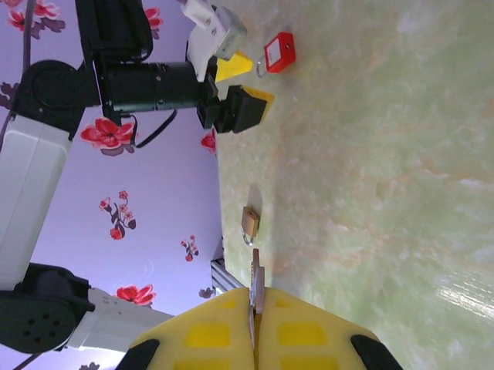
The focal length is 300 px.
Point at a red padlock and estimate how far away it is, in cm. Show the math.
Location: (280, 55)
Opposite edges: (266, 45), (286, 67)
Span in pixels = sqrt((286 - 266)^2 + (67 - 45)^2) = 30 px
Real span: about 4.4 cm
Depth = focal length * real span / span in pixels = 300 * 4.4 / 30 = 44.0 cm
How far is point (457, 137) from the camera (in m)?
0.238
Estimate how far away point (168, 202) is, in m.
0.758
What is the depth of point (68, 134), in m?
0.313
